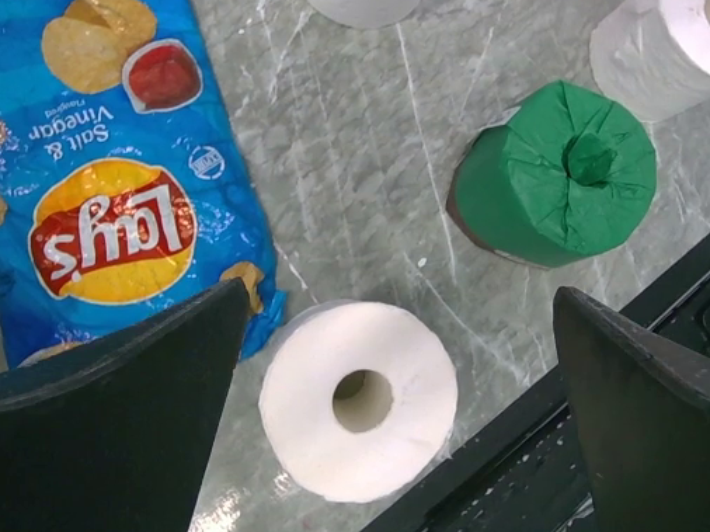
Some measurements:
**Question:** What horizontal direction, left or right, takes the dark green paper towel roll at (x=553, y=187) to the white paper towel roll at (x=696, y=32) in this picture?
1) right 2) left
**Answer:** 1) right

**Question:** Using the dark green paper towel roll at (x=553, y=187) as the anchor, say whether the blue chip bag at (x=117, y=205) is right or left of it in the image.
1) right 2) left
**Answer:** 2) left

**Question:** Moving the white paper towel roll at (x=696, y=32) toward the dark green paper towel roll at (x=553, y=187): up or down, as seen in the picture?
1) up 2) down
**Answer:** 2) down

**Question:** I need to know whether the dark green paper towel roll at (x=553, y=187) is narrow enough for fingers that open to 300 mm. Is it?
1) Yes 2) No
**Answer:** 1) Yes

